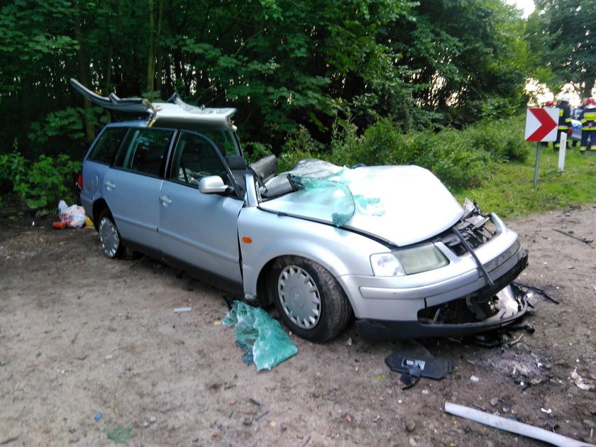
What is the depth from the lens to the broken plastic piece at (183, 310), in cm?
459.8
